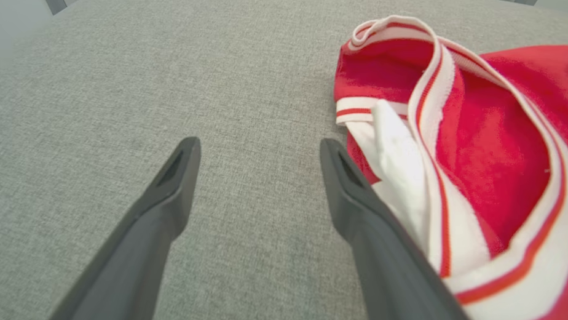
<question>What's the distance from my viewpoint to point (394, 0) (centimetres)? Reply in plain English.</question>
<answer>Point (394, 0) appears at a camera distance of 30.3 centimetres.</answer>
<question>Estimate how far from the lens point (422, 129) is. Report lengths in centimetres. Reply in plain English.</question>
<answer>Along the camera's viewing axis, point (422, 129) is 13.8 centimetres out.</answer>
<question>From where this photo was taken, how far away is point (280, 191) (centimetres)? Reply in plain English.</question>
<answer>Judging by eye, point (280, 191) is 15.9 centimetres from the camera.</answer>
